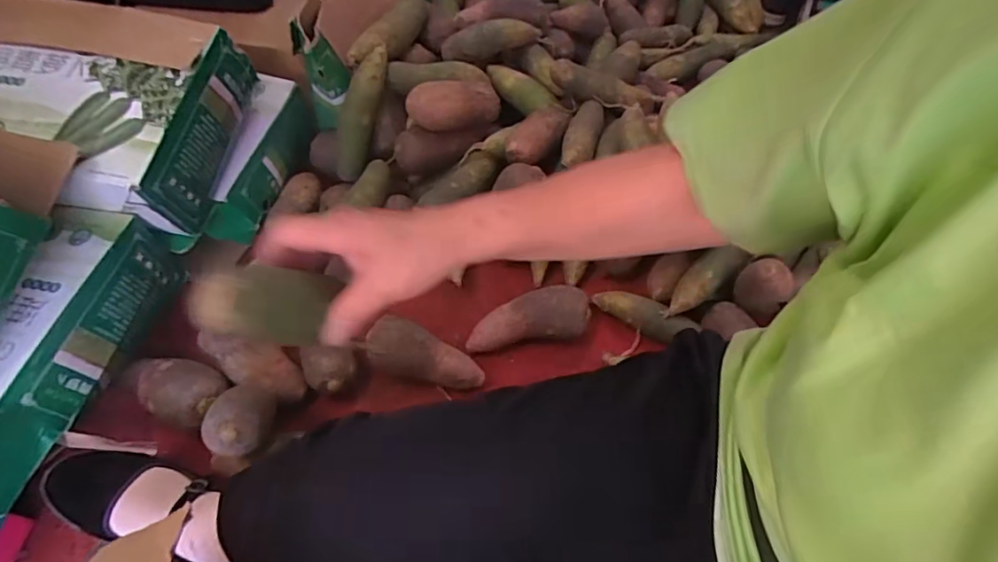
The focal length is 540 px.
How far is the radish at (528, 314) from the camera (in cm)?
78.9
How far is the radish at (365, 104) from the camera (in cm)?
87.2
